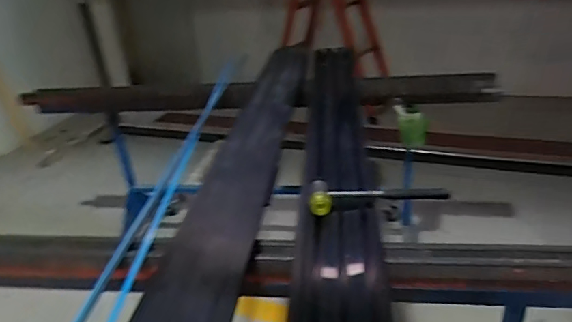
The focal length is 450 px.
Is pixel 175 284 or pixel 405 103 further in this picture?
pixel 405 103

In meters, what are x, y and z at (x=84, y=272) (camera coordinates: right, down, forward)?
(-0.443, 0.246, 0.991)

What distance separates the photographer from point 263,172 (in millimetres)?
1176

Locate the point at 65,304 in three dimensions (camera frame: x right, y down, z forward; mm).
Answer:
(-856, 557, 1743)

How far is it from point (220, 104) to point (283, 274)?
4.377 ft

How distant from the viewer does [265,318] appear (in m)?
1.852

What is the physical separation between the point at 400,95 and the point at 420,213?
31.88 inches

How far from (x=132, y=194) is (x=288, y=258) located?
1742 mm

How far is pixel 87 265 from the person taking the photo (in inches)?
38.78

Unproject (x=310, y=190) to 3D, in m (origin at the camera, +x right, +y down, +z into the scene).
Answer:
(0.056, 0.067, 1.008)

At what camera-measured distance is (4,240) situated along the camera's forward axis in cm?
104.7

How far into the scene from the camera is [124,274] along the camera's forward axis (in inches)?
38.04

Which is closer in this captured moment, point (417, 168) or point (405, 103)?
point (405, 103)

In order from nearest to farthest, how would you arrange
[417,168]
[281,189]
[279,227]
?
[281,189] < [279,227] < [417,168]

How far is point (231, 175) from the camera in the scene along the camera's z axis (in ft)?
3.707

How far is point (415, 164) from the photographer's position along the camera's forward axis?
2.870 metres

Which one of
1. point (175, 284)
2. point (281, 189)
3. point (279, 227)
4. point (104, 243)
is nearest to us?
point (175, 284)

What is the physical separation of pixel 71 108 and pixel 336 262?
5.718 ft

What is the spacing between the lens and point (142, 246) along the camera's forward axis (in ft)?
3.171

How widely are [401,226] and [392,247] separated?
153.3cm

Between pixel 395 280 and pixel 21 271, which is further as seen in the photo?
pixel 21 271

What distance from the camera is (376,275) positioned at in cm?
87.5

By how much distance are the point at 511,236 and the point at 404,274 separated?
1846mm
